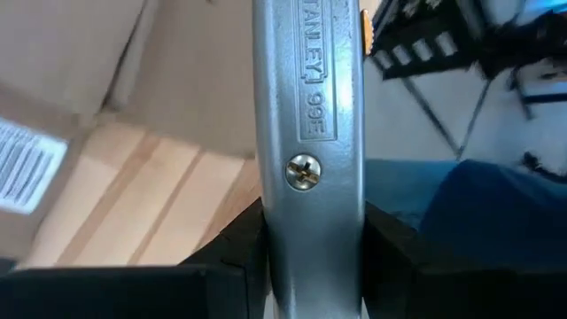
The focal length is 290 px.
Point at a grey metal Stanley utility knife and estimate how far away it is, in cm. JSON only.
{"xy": [307, 38], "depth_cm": 7.1}
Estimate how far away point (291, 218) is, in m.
0.08
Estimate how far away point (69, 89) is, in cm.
20.0
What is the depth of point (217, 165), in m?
0.26
